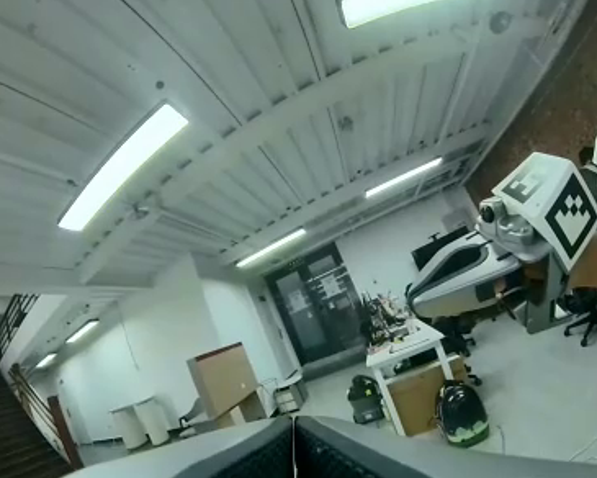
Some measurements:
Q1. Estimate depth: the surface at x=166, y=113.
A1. 4 ft

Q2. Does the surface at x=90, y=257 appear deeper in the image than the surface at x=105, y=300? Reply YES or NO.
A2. NO

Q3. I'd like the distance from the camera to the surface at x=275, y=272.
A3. 17 ft

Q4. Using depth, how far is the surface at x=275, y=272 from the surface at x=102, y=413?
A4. 15 ft

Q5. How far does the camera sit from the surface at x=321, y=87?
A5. 6 ft

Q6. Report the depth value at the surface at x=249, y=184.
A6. 9 ft

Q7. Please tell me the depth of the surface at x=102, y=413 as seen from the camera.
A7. 11 ft

